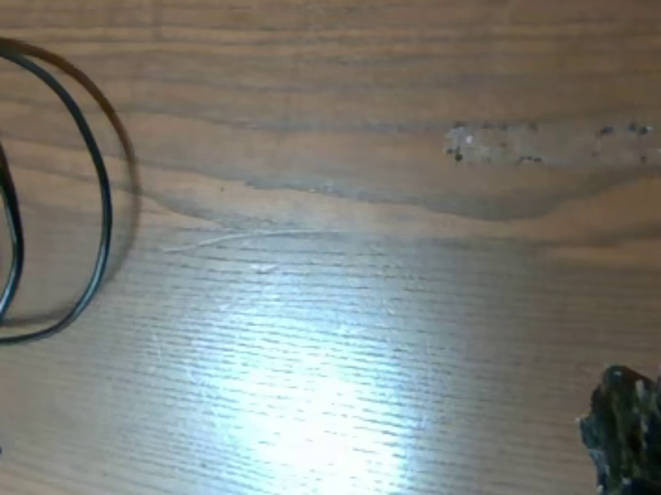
Does point 231,322 lie beyond 14 cm of the camera?
Yes
Does point 520,142 lie beyond 60 cm of the camera?
No
Does point 225,149 lie beyond 41 cm of the camera?
No
Does point 330,267 lie beyond 70 cm of the camera?
No
Does point 424,4 lie beyond 12 cm of the camera?
Yes
Does point 400,168 lie beyond 13 cm of the camera?
Yes
depth from camera for point 507,203
The camera is 24.9 cm from point 507,203.
